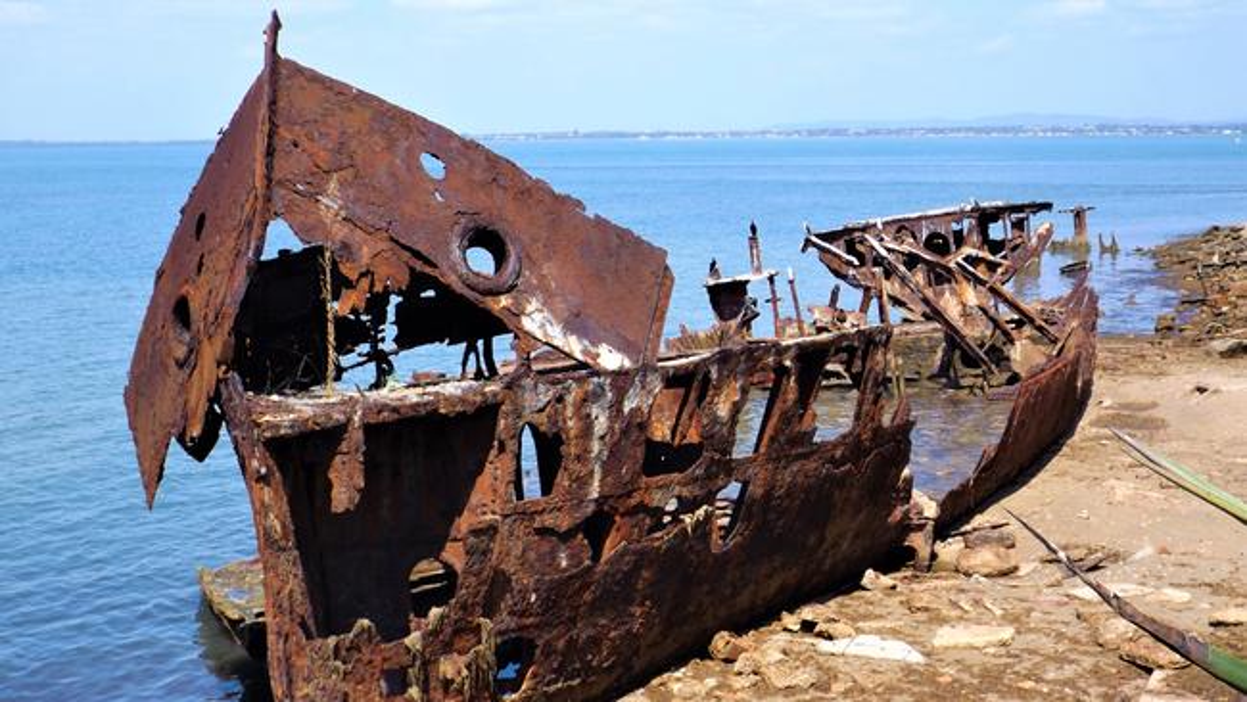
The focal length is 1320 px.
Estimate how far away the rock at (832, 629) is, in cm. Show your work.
Edge pixels: (813, 631), (856, 631)
Actual span ~ 25.9 cm
Apparent span = 856 - 813 = 43 px
Distance = focal length * actual span / apparent span = 1320 * 25.9 / 43 = 795.1 cm
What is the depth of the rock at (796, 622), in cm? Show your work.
Edge pixels: (779, 622), (818, 623)
Actual span ~ 23.9 cm
Apparent span = sqrt((818 - 779)**2 + (623 - 622)**2) = 39 px
Distance = focal length * actual span / apparent span = 1320 * 23.9 / 39 = 808.9 cm
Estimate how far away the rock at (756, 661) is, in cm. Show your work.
Edge pixels: (733, 664), (787, 656)
Actual span ~ 30.8 cm
Apparent span = sqrt((787 - 733)**2 + (664 - 656)**2) = 55 px
Distance = focal length * actual span / apparent span = 1320 * 30.8 / 55 = 739.2 cm
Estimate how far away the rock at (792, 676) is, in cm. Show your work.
Edge pixels: (760, 675), (818, 672)
Actual span ~ 31.8 cm
Apparent span = sqrt((818 - 760)**2 + (675 - 672)**2) = 58 px
Distance = focal length * actual span / apparent span = 1320 * 31.8 / 58 = 723.7 cm
